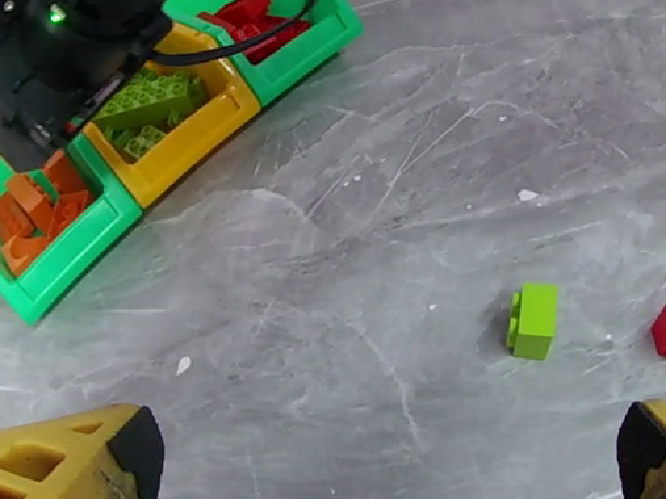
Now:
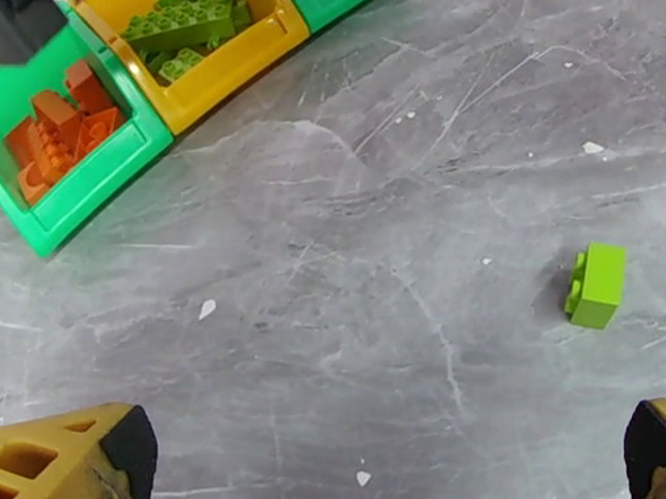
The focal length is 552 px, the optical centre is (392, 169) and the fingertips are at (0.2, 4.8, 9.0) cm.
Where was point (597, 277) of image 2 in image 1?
[531, 313]
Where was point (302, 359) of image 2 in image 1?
[272, 404]
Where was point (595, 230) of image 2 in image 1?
[532, 270]
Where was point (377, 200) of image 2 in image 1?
[330, 258]
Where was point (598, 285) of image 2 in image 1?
[533, 320]
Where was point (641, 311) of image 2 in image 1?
[579, 340]
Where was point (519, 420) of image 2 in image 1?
[471, 446]
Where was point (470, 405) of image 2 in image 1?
[426, 435]
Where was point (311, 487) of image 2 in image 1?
out of view
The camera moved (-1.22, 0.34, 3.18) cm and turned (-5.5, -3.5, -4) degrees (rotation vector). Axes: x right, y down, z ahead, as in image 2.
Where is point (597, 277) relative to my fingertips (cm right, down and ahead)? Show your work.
In image 1: (531, 313)
Lens distortion: too large to triangulate
Depth ≈ 24.6 cm
Right of the camera ≈ 9.8 cm
Down from the camera ≈ 5.2 cm
Offset = (right, down, depth) − fingertips = (9.8, 5.2, 24.6) − (0.2, 4.8, 9.0) = (9.6, 0.4, 15.6) cm
Would closing now pinch that exact spot? no
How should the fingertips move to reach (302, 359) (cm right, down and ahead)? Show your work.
In image 1: (272, 404)
Lens distortion: too large to triangulate
Depth ≈ 26.9 cm
Right of the camera ≈ -4.6 cm
Down from the camera ≈ 9.8 cm
Offset = (right, down, depth) − fingertips = (-4.6, 9.8, 26.9) − (0.2, 4.8, 9.0) = (-4.8, 5.0, 17.9) cm
Would closing now pinch that exact spot? no
